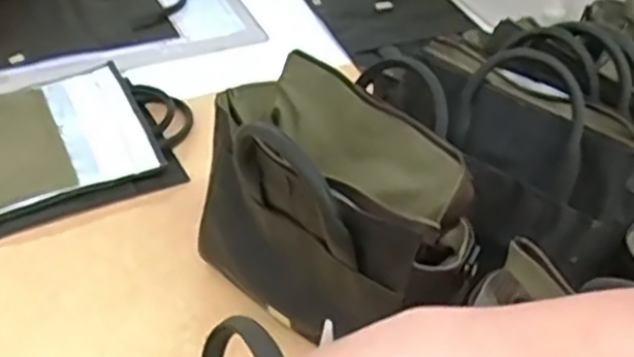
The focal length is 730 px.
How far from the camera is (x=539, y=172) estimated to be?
651 mm

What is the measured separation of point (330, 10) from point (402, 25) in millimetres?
118

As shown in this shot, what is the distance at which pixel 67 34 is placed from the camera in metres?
1.02

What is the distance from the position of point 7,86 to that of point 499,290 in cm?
68.8

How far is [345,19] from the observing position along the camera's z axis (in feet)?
3.74

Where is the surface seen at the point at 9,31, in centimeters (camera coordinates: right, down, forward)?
(-42.0, -20.1, 99.6)

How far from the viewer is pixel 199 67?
3.264ft

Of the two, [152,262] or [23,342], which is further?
[152,262]

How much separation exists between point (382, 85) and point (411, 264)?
0.24 m

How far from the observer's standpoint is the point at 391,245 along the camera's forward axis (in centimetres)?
53.0

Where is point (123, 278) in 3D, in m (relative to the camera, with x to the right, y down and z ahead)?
(-0.195, 0.100, 0.734)

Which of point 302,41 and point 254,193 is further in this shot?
point 302,41

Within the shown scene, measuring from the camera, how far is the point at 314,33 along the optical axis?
1.05 metres

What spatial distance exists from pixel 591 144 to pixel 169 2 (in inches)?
27.19

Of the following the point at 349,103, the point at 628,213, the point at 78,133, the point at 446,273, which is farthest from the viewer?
the point at 78,133

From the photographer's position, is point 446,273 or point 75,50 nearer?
point 446,273

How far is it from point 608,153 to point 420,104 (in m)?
0.17

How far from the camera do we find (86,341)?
681 millimetres

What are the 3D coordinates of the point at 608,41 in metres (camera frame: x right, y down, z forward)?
(0.263, -0.123, 0.652)

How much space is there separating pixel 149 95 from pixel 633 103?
1.834 ft

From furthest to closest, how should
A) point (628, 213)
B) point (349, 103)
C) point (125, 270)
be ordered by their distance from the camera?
point (125, 270)
point (349, 103)
point (628, 213)

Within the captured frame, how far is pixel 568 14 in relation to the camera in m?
0.93

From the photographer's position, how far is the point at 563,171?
0.65m
